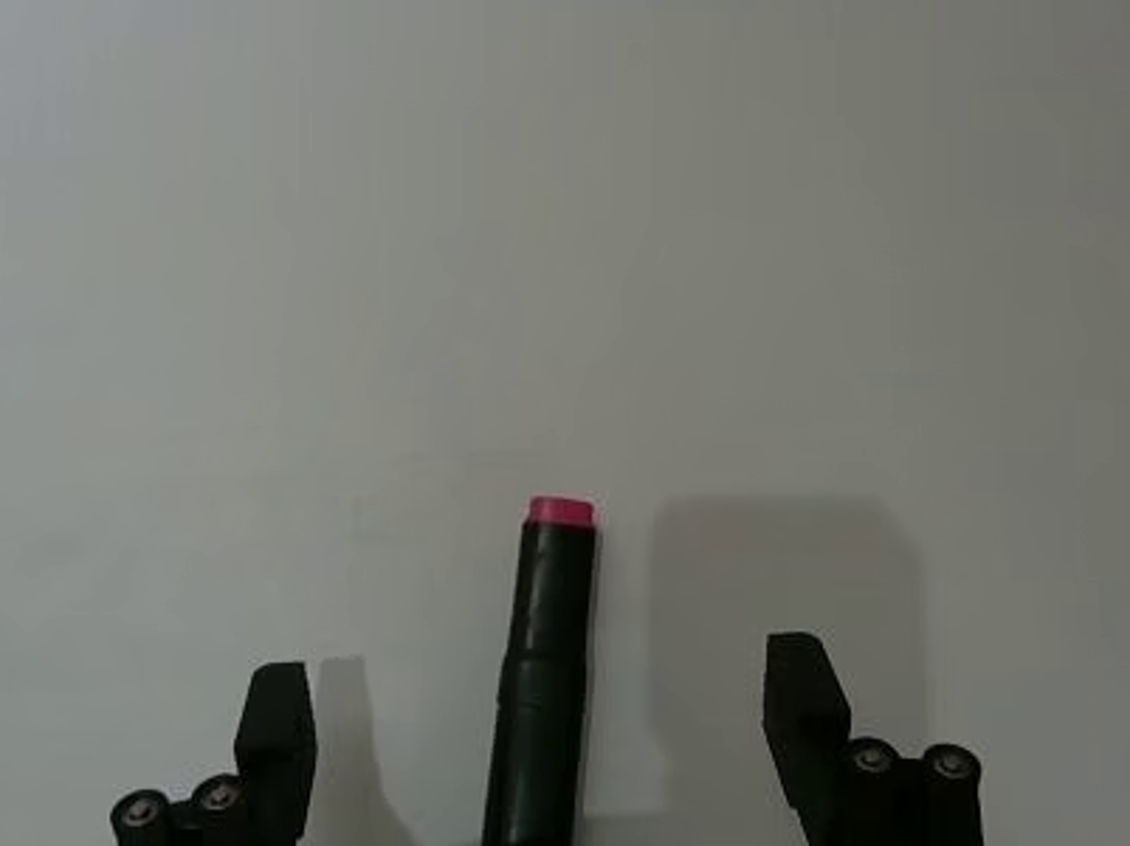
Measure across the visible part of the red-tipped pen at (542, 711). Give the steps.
Physical size ≈ 1.7 cm
Edges: (496, 706), (588, 717)
Size in the image = √((588 - 496)² + (717 - 706)²) = 93 px
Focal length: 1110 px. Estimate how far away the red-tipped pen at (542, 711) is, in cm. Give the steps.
Distance from the camera = focal length · physical size / size in the image = 1110 · 1.7 / 93 = 20.3 cm
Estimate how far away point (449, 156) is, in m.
0.244
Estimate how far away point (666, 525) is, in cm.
22.4
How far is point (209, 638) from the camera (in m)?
0.213
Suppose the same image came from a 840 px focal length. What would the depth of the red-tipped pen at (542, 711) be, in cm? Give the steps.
Distance from the camera = focal length · physical size / size in the image = 840 · 1.7 / 93 = 15.4 cm
